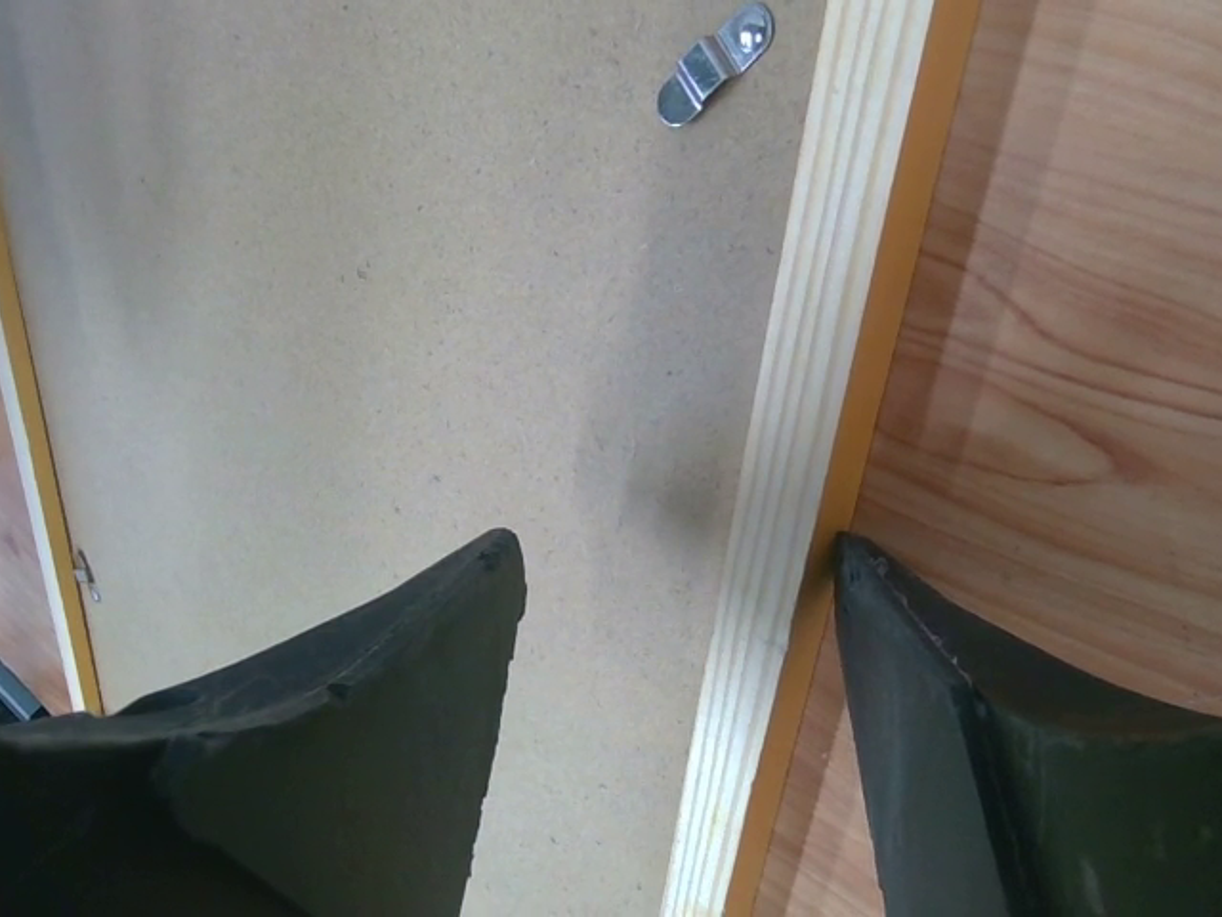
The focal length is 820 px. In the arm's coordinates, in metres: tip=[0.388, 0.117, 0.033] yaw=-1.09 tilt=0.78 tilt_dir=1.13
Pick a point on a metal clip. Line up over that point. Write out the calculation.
Metal clip: at (726, 52)
Where the gripper would land: (701, 537)
Error right in the picture ≈ 0.009 m
Error up in the picture ≈ 0.083 m
Picture right, in the arm's axes = (cos(yaw), sin(yaw)) = (cos(-1.09), sin(-1.09)) = (0.462, -0.887)
Picture up, in the arm's axes = (-sin(yaw), cos(yaw)) = (0.887, 0.462)
Move = error right · picture right + error up · picture up = 0.009 · (0.462, -0.887) + 0.083 · (0.887, 0.462) = (0.078, 0.030) m
Target = tip + move = (0.388, 0.117) + (0.078, 0.030) = (0.466, 0.147) m
Distance to move = √(0.078² + 0.030²) = 0.084 m
Lined up before the move (within 0.02 m)? 0.084 ≥ 0.02, so no
